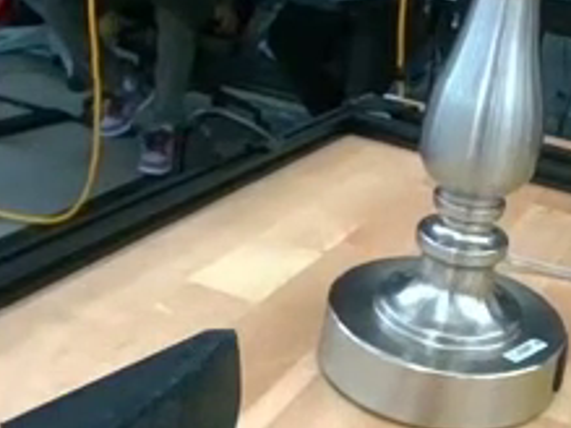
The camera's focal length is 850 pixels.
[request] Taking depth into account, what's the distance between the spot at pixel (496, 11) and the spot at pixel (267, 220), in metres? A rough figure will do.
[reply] 0.29
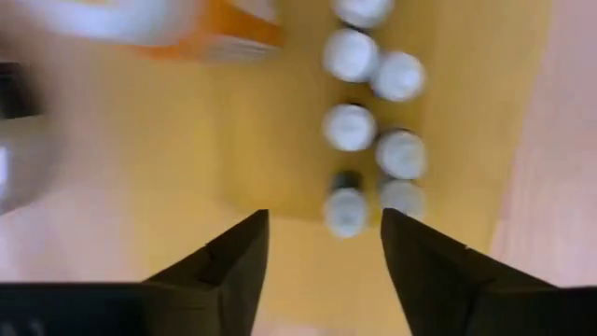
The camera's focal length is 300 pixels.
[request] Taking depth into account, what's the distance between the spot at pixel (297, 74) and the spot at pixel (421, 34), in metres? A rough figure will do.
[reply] 0.07
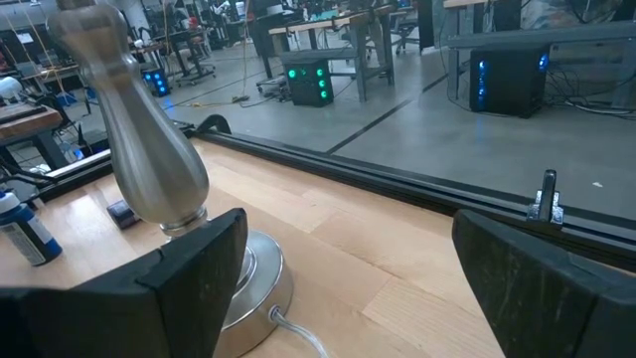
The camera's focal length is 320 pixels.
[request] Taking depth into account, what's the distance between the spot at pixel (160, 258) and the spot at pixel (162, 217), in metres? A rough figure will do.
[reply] 0.17
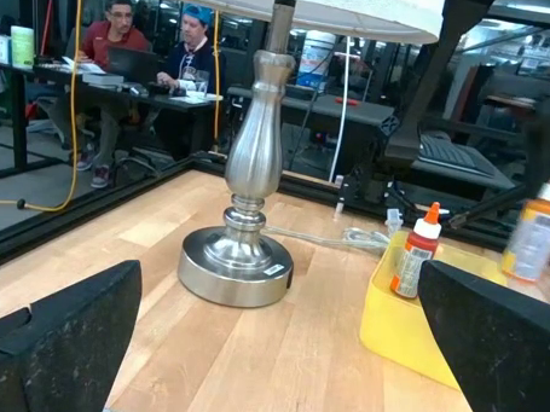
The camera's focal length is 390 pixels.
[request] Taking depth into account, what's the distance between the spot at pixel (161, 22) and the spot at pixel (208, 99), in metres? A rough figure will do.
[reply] 1.08
